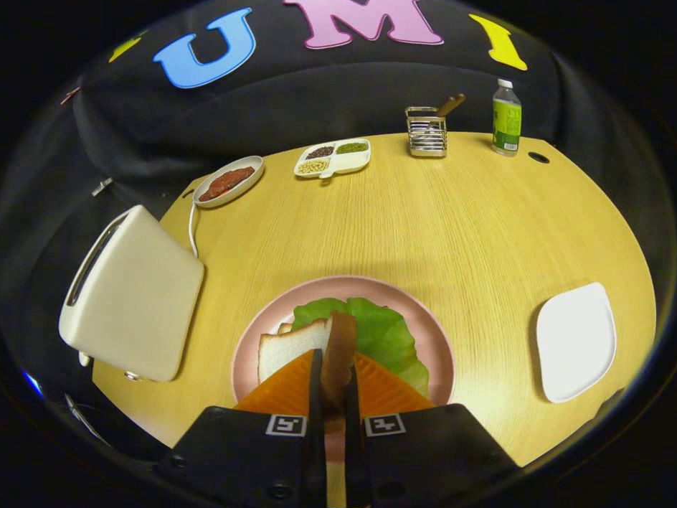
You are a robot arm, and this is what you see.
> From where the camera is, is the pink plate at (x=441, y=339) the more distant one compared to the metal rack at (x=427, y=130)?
No.
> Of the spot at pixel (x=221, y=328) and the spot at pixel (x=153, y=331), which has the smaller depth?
The nearer one is the spot at pixel (x=153, y=331).
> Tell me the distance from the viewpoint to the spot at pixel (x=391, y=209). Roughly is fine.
32 cm from the camera.
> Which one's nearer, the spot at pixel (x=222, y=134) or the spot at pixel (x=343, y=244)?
The spot at pixel (x=343, y=244), by the look of it.
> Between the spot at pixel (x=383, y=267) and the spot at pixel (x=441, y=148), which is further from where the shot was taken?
The spot at pixel (x=441, y=148).
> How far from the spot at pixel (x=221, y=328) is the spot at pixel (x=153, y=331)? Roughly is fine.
9 cm
